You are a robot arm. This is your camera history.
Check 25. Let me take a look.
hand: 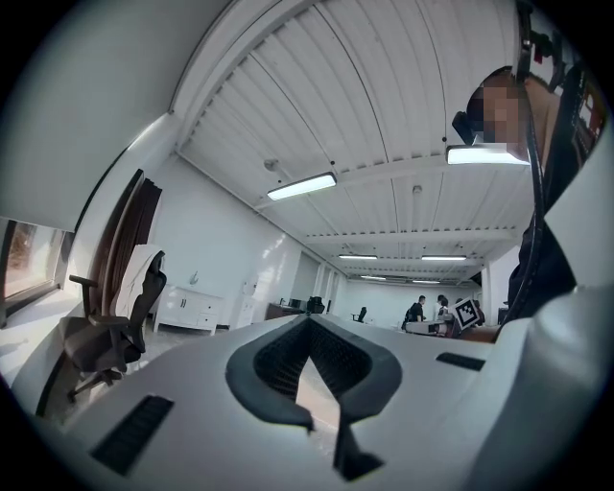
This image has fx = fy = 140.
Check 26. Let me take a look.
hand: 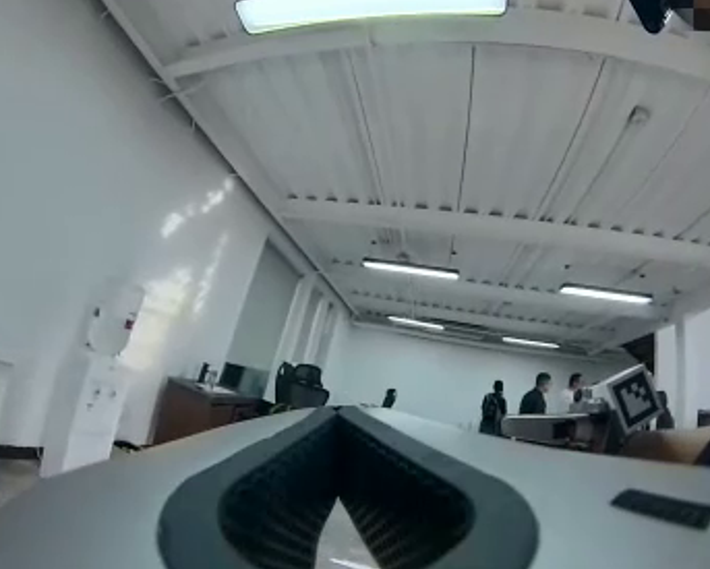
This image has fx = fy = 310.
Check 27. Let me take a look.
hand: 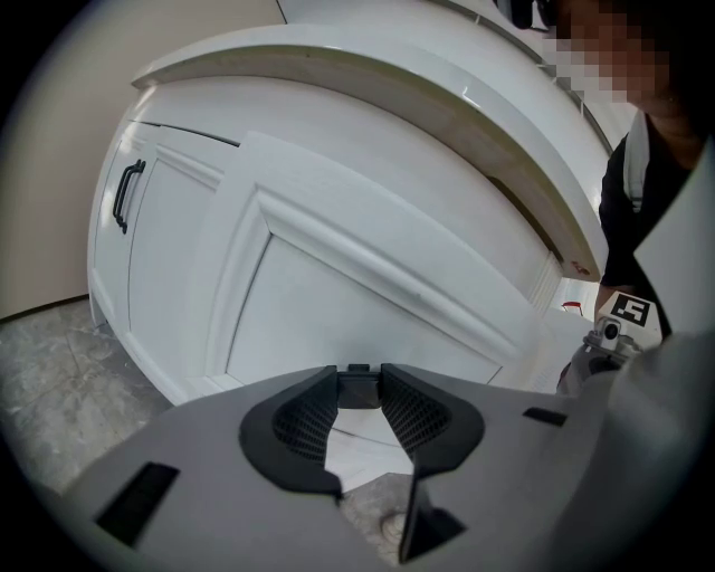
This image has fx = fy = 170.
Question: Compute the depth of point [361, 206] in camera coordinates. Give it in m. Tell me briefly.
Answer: Measured from the camera, point [361, 206] is 0.10 m away.

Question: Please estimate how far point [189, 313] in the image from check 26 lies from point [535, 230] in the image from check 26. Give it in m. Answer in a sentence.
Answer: The estimated distance from point [535, 230] in the image from check 26 to point [189, 313] in the image from check 26 is 3.40 m.

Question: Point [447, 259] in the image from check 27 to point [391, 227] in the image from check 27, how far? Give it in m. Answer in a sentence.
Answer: As the crow flies, point [447, 259] in the image from check 27 to point [391, 227] in the image from check 27 is 0.04 m.

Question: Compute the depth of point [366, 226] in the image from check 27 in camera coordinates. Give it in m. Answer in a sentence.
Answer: The depth of point [366, 226] in the image from check 27 is 0.10 m.

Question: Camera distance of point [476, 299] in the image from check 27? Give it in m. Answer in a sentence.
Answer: The camera's distance to point [476, 299] in the image from check 27 comes out to 0.10 m.

